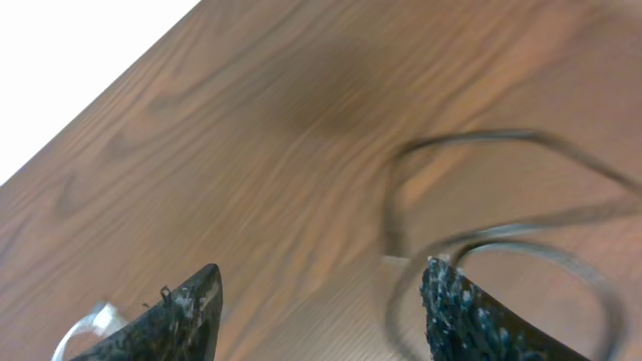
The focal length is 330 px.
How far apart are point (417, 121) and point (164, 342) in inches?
11.39

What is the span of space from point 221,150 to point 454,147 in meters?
0.237

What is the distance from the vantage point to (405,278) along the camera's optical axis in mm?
283

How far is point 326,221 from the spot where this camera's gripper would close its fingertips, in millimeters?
215

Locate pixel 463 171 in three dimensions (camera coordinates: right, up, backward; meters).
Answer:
(0.131, 0.007, -0.292)

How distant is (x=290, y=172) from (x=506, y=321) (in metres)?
0.274

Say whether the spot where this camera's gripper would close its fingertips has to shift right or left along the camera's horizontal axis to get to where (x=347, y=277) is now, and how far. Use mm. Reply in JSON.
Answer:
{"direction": "right", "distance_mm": 27}

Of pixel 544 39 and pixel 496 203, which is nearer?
pixel 496 203

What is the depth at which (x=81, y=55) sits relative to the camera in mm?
359

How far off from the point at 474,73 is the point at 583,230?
16.4cm

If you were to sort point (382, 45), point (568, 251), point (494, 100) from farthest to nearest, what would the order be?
point (382, 45) → point (494, 100) → point (568, 251)

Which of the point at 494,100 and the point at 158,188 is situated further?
the point at 158,188

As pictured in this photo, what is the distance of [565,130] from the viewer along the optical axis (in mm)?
281

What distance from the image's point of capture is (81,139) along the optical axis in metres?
0.398

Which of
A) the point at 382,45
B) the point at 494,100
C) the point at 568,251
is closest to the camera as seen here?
the point at 568,251

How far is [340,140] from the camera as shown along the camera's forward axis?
324 mm

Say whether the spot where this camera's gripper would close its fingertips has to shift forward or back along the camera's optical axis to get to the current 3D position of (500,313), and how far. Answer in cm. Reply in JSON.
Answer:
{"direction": "back", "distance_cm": 2.8}

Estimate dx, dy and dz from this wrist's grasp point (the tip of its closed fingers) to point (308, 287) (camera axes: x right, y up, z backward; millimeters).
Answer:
(-9, -65, -205)

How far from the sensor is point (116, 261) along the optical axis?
1.147ft

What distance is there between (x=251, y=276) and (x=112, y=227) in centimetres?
17.6

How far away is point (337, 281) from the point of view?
0.968ft

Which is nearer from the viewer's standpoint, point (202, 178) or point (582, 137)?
point (582, 137)

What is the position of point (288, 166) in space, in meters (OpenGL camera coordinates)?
(-0.030, 0.012, -0.331)

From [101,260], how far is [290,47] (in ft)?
1.029

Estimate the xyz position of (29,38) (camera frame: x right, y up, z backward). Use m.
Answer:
(-0.284, 0.139, -0.318)

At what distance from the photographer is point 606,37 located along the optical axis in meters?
0.291

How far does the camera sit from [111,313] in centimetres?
33.7
